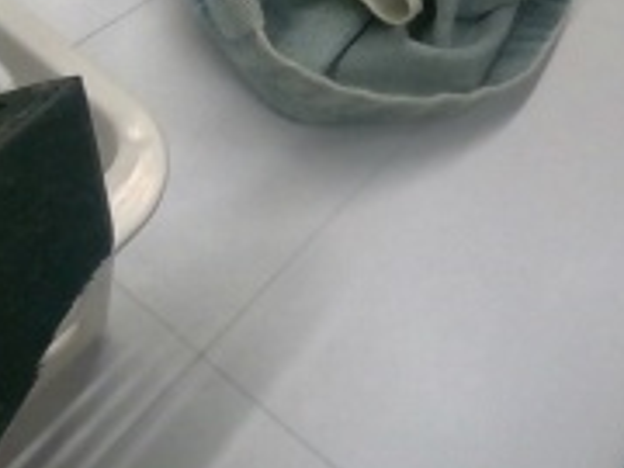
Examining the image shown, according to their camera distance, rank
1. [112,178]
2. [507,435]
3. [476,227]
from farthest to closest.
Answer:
[476,227] → [507,435] → [112,178]

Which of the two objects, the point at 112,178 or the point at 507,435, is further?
the point at 507,435

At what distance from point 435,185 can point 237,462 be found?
0.099m

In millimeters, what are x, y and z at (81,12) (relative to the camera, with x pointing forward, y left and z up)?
(240, 69, 68)

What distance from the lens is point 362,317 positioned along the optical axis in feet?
0.685

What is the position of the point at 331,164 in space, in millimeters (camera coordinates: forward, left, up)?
(230, -6, 21)

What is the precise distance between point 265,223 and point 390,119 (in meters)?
0.050

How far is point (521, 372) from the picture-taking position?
0.209 metres

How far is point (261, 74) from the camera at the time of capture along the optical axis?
0.212 m

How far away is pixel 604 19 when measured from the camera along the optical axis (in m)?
0.283

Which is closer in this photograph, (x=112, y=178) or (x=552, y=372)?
(x=112, y=178)

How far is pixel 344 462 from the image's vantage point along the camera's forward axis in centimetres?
19.1

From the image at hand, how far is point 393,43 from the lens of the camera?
232 mm

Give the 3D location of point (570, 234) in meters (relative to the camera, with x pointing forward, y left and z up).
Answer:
(0.233, -0.083, 0.000)

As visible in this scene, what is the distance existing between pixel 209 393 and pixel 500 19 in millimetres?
156

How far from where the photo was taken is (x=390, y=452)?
194 mm

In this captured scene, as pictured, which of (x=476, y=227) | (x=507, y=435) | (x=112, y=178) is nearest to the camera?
(x=112, y=178)

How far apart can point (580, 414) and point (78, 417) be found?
12.9cm

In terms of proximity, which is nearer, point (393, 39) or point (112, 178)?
point (112, 178)

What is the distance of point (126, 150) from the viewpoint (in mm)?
124

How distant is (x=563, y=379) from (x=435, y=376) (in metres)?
0.038

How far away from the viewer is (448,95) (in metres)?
0.220

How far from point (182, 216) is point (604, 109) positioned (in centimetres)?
15.4
